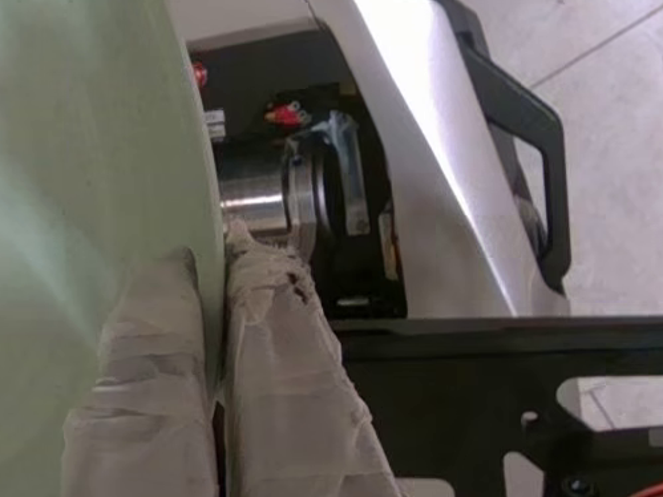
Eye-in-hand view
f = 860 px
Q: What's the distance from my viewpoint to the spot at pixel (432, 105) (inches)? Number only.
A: 29.5
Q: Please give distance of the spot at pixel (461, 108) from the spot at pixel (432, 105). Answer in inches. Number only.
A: 1.1
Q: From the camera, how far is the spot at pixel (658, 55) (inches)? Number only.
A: 37.1
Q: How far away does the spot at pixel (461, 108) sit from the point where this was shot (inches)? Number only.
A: 29.9
